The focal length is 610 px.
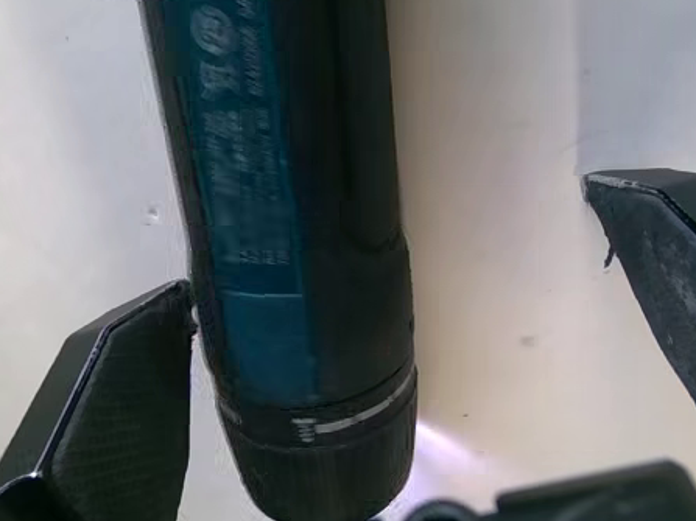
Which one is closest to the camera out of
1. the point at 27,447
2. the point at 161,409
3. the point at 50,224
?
the point at 27,447

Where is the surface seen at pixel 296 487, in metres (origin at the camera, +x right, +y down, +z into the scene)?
(-0.009, 0.038, 0.104)

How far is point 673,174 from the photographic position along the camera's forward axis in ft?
0.277

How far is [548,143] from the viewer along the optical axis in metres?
0.102

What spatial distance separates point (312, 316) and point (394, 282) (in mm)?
15

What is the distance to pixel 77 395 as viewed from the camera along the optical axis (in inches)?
2.86

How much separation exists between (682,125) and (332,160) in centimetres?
5.8

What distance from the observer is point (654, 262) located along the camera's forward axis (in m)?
0.083

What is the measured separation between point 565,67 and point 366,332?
0.053 meters

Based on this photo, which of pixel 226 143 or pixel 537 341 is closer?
pixel 226 143

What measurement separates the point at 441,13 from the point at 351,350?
55mm

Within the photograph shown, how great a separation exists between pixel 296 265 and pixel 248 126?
0.021 meters

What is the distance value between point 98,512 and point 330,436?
3.9 centimetres

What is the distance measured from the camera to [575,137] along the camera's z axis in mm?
101

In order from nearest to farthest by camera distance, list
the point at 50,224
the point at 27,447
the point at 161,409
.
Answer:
the point at 27,447 < the point at 161,409 < the point at 50,224

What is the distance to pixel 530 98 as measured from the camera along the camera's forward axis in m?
0.099

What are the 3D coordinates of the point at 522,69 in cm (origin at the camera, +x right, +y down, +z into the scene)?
(2.8, -3.1, 9.7)

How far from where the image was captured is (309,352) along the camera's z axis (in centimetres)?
9.2

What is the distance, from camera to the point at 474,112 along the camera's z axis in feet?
0.334

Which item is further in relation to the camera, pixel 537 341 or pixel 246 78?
pixel 537 341

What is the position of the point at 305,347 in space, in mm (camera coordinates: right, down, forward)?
(-6, 13, 91)

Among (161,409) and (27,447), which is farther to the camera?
(161,409)

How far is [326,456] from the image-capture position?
0.101 meters
